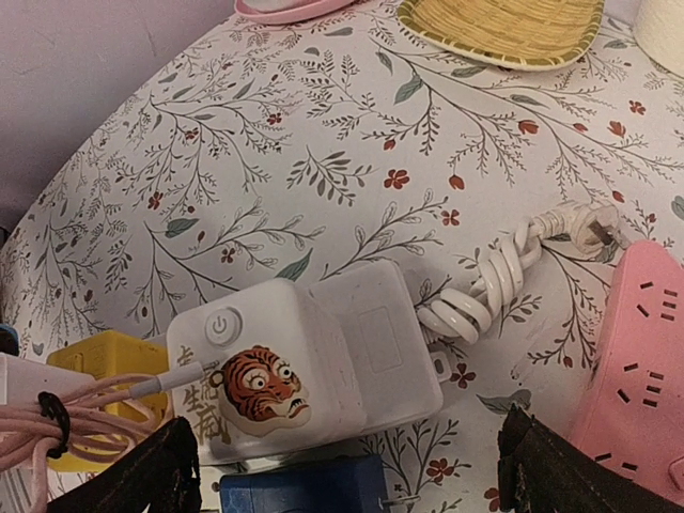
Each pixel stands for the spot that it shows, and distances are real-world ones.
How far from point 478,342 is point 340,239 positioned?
10.2cm

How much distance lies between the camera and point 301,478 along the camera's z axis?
117mm

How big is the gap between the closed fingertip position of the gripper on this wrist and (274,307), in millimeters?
48

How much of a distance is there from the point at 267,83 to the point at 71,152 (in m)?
0.36

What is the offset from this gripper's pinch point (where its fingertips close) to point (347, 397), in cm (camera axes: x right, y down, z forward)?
(0.0, -0.2, 3.0)

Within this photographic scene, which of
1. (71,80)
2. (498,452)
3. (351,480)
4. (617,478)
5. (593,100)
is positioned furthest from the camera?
(71,80)

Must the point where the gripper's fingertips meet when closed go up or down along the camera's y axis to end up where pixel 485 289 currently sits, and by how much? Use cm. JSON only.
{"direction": "up", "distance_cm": 3.5}

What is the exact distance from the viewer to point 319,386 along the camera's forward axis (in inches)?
4.03

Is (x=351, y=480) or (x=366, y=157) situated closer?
(x=351, y=480)

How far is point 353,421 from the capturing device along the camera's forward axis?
0.12m

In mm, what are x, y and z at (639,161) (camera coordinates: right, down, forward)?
(207, -65, 191)

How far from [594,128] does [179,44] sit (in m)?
0.56

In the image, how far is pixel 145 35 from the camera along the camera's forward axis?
0.42 m

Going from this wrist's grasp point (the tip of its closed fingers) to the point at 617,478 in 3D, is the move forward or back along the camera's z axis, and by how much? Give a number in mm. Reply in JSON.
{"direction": "back", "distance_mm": 43}

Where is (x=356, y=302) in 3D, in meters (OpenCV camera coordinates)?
(0.006, 0.023, 0.168)

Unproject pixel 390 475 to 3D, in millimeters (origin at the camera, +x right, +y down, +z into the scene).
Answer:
(24, 111, 159)

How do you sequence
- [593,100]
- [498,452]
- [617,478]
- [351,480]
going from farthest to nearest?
1. [593,100]
2. [498,452]
3. [351,480]
4. [617,478]

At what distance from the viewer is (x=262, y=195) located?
25.6 centimetres

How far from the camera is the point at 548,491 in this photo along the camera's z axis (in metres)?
0.07

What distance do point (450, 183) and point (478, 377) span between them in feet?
0.39

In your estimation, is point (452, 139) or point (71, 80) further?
point (71, 80)

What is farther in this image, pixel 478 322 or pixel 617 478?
pixel 478 322

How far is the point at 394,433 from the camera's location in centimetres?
16.8

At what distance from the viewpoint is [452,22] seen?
0.915ft

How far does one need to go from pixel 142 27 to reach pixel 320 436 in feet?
1.86

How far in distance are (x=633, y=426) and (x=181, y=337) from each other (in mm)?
188

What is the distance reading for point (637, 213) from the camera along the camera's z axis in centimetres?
17.8
